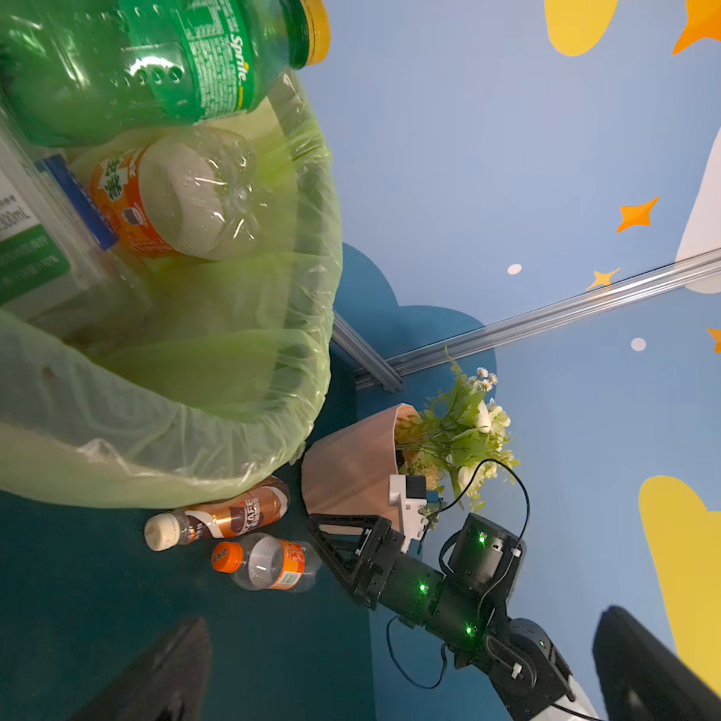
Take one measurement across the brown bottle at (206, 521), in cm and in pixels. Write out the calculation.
True size ≈ 15.9 cm
Edges: (146, 542), (289, 494)
Size in pixels = √((289 − 146)² + (542 − 494)²) = 151 px
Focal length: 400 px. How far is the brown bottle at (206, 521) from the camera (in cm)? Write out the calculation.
Distance = focal length × true size / size in pixels = 400 × 15.9 / 151 = 42.1 cm
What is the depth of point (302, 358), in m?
0.19
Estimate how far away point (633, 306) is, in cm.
76.4
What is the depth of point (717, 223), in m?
0.65
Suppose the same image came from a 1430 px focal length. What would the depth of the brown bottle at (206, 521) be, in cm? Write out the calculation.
Distance = focal length × true size / size in pixels = 1430 × 15.9 / 151 = 150.6 cm
